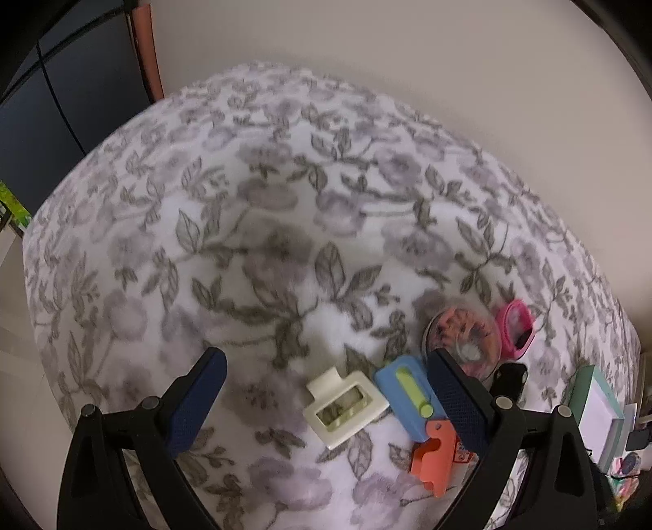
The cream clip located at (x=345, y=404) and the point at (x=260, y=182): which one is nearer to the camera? cream clip located at (x=345, y=404)
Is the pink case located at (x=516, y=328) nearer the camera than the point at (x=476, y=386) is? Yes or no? no
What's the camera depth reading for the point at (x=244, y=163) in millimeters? 267
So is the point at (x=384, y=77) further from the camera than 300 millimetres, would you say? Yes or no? yes
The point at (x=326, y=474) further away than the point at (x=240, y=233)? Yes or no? no
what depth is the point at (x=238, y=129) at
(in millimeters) 298
